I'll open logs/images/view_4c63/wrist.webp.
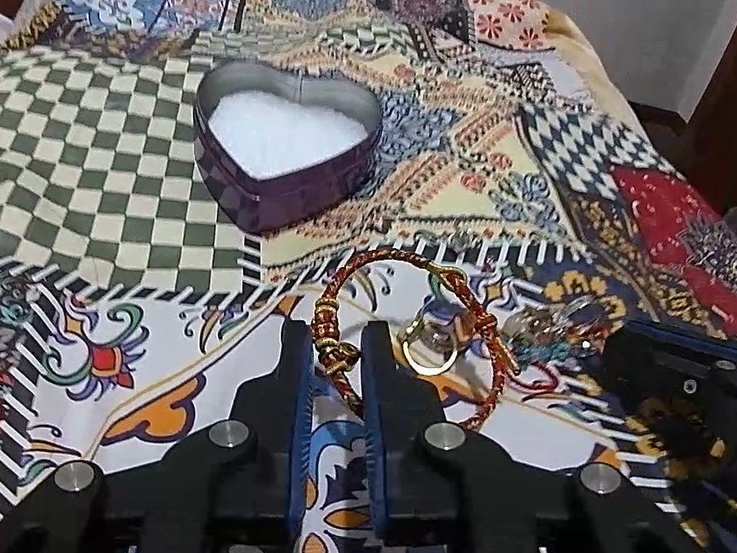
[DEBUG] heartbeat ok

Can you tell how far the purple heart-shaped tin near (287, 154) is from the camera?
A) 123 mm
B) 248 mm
B
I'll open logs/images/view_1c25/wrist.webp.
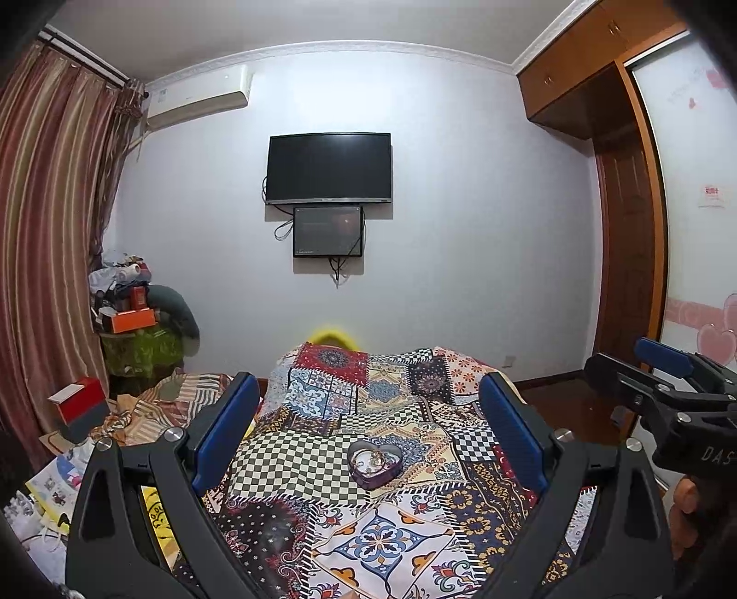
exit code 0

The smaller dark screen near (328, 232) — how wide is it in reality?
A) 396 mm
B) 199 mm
A
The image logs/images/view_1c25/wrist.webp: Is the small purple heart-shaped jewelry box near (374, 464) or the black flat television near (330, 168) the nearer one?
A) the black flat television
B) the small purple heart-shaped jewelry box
B
